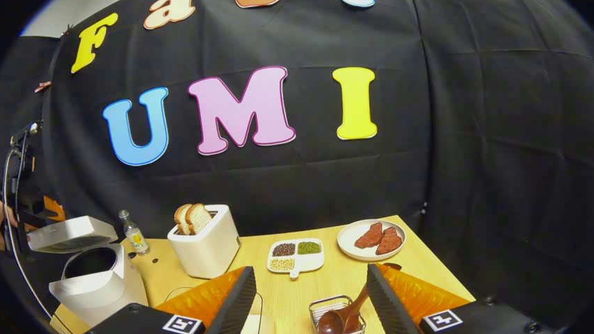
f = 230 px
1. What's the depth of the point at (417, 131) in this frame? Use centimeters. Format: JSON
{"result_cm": 83.7}
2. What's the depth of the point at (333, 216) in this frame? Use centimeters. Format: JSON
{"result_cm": 86.0}
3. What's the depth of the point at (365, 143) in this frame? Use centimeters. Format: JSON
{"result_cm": 81.5}
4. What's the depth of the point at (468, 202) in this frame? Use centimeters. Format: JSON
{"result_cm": 69.7}
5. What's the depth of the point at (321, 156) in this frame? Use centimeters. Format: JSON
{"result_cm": 80.3}
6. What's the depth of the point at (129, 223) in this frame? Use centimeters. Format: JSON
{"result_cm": 60.2}
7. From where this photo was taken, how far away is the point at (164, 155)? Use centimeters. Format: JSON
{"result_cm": 72.7}
